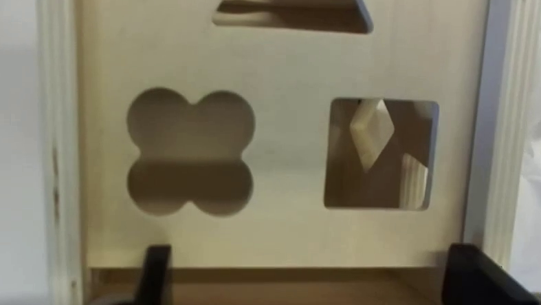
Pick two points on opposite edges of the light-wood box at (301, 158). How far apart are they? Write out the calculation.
Physical size ~ 14.0 cm
Endpoints: (47, 158), (520, 158)
Size in the image = 520 - 47 = 473 px
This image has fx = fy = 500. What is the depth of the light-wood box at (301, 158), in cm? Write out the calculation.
Distance = focal length * physical size / size in the image = 500 * 14.0 / 473 = 14.8 cm
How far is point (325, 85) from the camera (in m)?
0.149
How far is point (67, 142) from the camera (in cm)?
13.7
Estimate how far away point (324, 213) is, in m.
0.156
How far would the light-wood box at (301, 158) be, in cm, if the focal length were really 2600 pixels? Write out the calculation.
Distance = focal length * physical size / size in the image = 2600 * 14.0 / 473 = 77.0 cm
